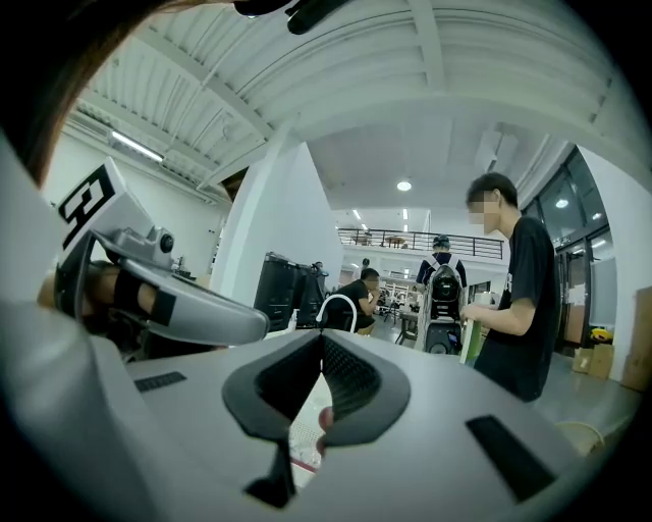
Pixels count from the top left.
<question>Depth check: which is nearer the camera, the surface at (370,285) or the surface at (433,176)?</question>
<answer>the surface at (370,285)</answer>
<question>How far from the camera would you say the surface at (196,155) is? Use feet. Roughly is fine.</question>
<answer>7 feet</answer>
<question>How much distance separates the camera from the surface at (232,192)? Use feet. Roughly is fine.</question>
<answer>10 feet</answer>
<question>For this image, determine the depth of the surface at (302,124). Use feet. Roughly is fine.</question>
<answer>4 feet</answer>
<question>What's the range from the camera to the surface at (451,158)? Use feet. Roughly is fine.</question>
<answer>11 feet</answer>
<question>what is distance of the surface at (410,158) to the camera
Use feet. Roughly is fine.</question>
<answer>14 feet</answer>
